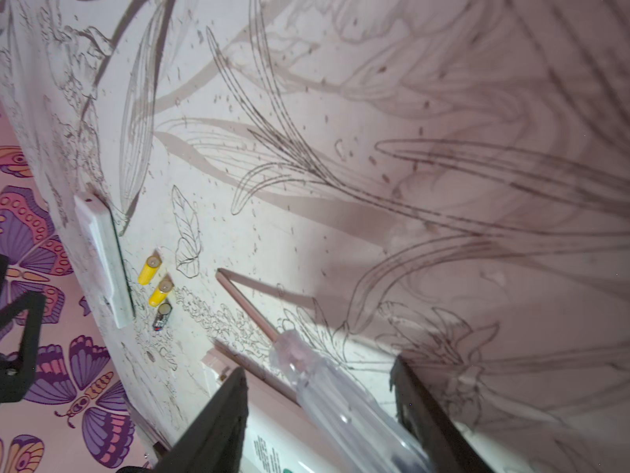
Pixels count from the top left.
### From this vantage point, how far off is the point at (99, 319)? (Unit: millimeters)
Approx. 524 millimeters.

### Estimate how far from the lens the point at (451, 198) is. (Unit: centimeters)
Approx. 6.8 centimeters.

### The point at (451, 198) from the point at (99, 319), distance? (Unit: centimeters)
Approx. 66.0 centimeters.

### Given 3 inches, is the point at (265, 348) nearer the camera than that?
No.

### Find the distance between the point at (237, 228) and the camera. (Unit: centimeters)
Approx. 13.4 centimeters.

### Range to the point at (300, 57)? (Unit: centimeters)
Approx. 8.3 centimeters.

